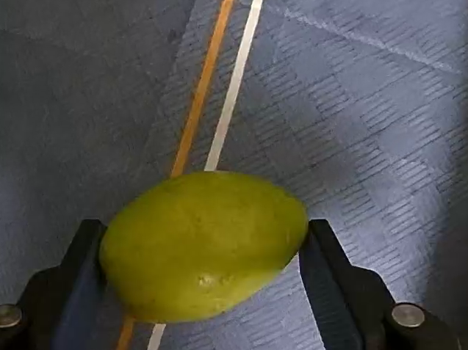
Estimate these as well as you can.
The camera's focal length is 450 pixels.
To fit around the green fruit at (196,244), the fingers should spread 5 centimetres.
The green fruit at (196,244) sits 10 centimetres from the camera.
